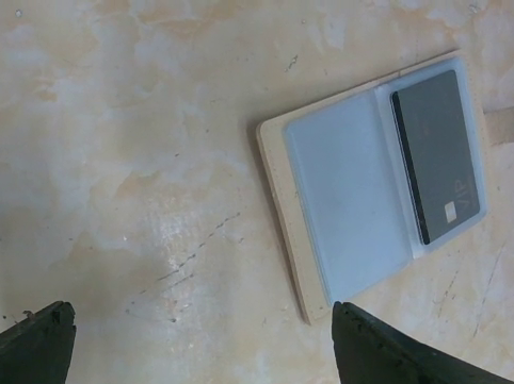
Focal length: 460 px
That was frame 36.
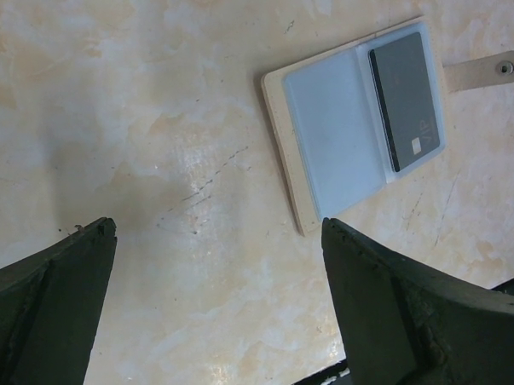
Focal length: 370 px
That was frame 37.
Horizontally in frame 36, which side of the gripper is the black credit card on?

right

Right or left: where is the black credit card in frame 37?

right

